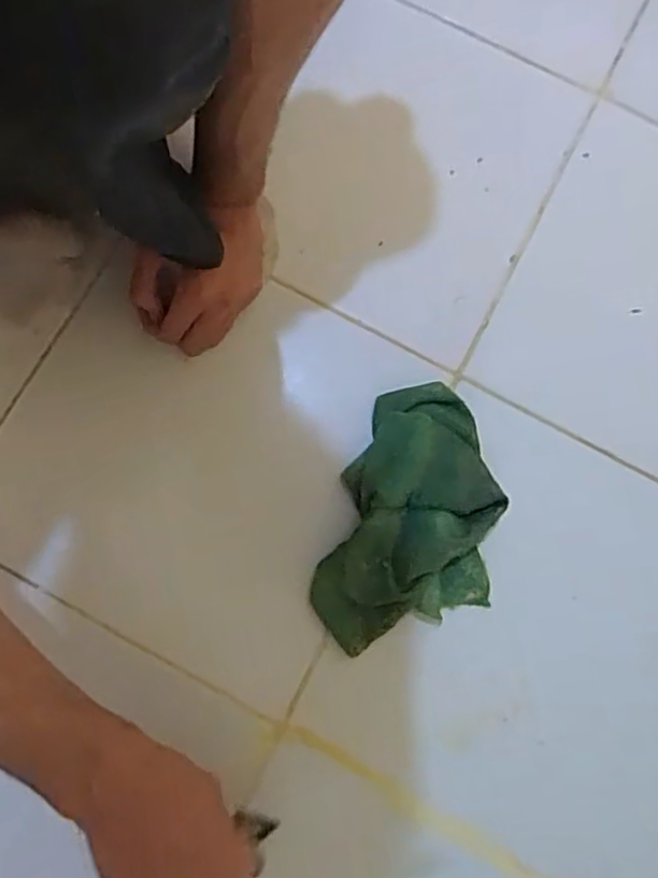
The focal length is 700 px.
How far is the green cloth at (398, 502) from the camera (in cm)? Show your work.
Endpoints: (436, 382), (357, 656)
True size ~ 20.9 cm
Apparent size = sqrt((436 - 357)**2 + (656 - 382)**2) = 285 px
Depth = focal length * true size / apparent size = 700 * 20.9 / 285 = 51.3 cm
